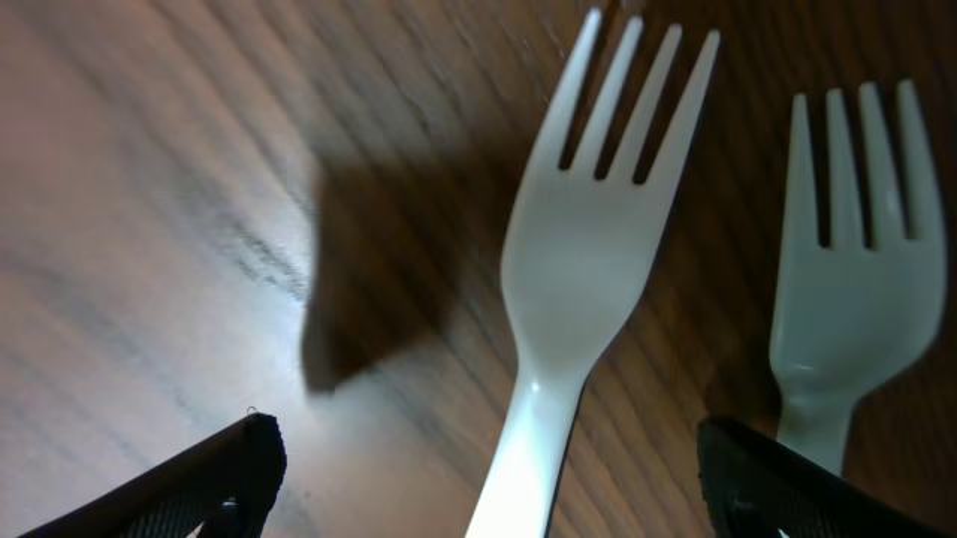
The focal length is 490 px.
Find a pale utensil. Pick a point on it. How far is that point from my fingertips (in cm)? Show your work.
Where the fingertips would meet: pixel (477, 441), depth ≈ 9.5 cm
Pale utensil: pixel (586, 224), depth ≈ 8.7 cm
Forward = object depth - fingertip depth = 8.7 - 9.5 = -0.8 cm
Right of the fingertips ≈ 2.0 cm
Down from the fingertips ≈ -4.2 cm
Total distance = sqrt(forward^2 + right^2 + down^2) = sqrt((-0.8)^2 + 2.0^2 + (-4.2)^2) = 4.7 cm
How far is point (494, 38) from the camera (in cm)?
7.6
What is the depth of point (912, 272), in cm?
7.6
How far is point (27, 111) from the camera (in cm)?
8.5
